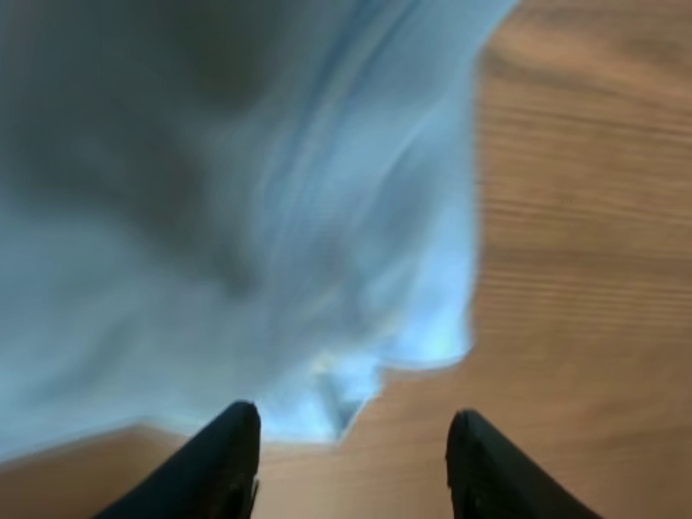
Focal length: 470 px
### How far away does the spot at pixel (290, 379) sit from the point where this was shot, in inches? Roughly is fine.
8

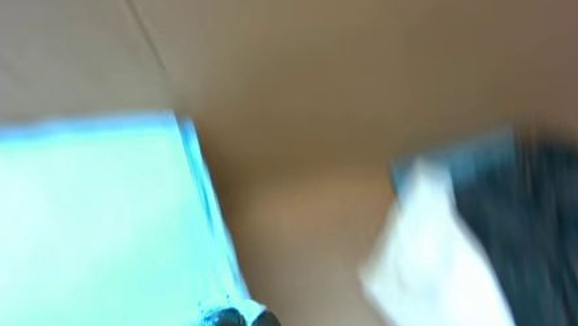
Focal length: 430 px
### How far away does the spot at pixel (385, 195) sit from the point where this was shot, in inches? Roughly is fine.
24

